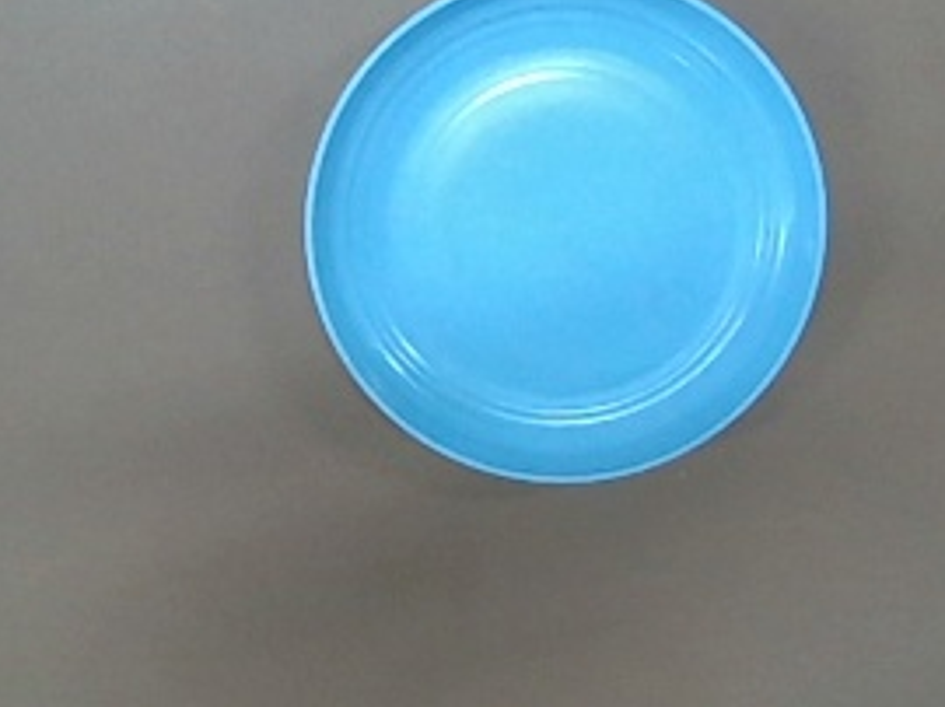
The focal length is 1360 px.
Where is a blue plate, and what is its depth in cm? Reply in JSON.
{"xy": [565, 201], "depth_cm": 53.0}
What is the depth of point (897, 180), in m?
0.539
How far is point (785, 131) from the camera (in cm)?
51.6
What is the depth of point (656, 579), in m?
0.563
